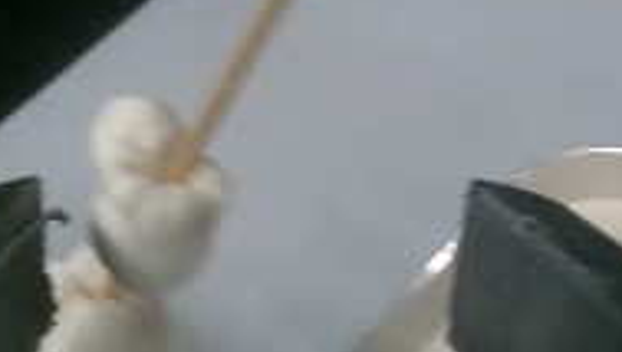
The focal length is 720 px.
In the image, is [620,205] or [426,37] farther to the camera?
[426,37]

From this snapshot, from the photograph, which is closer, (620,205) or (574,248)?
(574,248)

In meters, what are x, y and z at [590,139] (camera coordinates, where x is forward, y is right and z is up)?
(0.282, 0.099, 0.013)

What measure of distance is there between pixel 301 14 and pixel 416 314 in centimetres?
21.4

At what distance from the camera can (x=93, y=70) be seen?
1.451 ft

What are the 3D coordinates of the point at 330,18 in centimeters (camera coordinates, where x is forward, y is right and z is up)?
(39.0, 0.9, 8.4)

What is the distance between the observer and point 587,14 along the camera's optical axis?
32.6cm

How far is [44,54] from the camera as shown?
102.4cm

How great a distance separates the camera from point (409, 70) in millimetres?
341

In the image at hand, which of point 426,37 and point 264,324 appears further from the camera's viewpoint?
point 426,37

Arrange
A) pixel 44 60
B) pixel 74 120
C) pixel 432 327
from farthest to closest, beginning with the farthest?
pixel 44 60 > pixel 74 120 > pixel 432 327

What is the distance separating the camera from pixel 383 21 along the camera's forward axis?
0.372 metres

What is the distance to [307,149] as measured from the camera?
1.076ft

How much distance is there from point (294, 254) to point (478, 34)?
0.135m

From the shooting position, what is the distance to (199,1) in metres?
0.453

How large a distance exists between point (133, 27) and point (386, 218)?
10.06 inches

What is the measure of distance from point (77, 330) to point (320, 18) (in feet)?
0.916

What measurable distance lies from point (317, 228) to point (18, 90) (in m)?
0.857

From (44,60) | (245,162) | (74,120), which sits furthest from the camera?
(44,60)

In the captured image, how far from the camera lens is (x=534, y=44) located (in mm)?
324

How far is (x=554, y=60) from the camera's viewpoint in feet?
1.033

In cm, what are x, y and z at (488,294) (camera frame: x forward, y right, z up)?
(9.6, 2.2, -1.5)

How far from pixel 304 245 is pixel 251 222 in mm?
30
